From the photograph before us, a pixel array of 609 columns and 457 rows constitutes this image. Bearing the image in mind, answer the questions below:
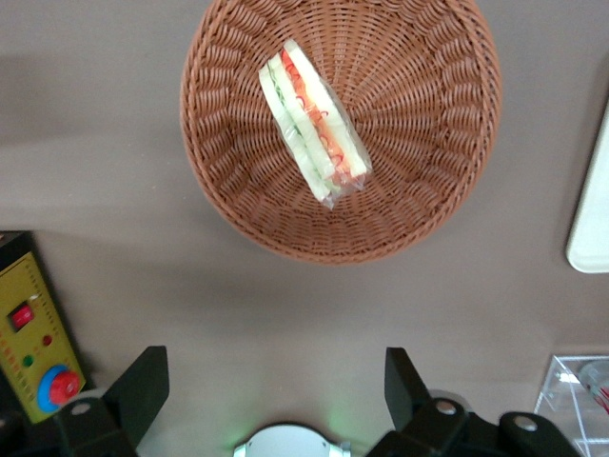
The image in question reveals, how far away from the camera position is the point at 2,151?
0.413 metres

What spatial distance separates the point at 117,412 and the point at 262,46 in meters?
0.335

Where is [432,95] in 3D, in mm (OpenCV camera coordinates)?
(124, -136, 364)

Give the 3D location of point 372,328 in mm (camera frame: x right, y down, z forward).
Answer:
(91, 133, 513)

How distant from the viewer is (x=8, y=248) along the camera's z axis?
42.2cm

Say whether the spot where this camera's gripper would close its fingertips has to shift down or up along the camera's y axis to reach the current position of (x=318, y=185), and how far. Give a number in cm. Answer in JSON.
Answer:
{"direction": "up", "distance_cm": 9.0}

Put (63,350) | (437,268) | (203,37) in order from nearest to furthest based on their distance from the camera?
(203,37) → (437,268) → (63,350)

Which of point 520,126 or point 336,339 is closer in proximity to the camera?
point 520,126

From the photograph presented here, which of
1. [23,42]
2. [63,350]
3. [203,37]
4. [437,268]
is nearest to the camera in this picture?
[203,37]

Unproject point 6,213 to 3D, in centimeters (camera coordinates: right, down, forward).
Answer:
(-36.7, -2.4, 44.7)

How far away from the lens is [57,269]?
48.2 cm

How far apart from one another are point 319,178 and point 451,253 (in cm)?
24.7

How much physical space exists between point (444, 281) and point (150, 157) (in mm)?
388

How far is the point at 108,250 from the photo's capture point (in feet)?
1.532

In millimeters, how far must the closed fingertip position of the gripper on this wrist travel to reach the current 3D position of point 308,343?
379

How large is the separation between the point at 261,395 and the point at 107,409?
0.515 metres

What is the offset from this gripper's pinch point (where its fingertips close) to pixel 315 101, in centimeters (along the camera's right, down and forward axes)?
(1.9, -16.1, 14.0)

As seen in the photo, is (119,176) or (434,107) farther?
(119,176)

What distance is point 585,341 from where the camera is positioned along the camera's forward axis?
1.686 feet

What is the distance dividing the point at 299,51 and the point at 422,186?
186 mm

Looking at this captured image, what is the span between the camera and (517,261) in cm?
46.0

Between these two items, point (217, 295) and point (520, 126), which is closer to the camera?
point (520, 126)

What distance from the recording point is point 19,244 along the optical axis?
1.443ft

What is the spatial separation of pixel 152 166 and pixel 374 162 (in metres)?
0.248

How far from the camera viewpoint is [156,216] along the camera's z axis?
1.458 feet

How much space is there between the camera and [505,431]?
0.093 metres

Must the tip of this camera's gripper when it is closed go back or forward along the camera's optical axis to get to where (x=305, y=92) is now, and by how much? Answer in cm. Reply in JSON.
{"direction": "forward", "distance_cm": 14.3}
